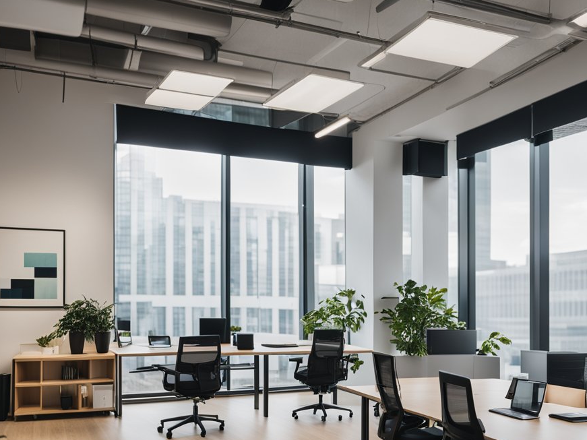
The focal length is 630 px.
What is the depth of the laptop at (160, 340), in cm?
784.4
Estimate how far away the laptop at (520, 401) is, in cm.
416.0
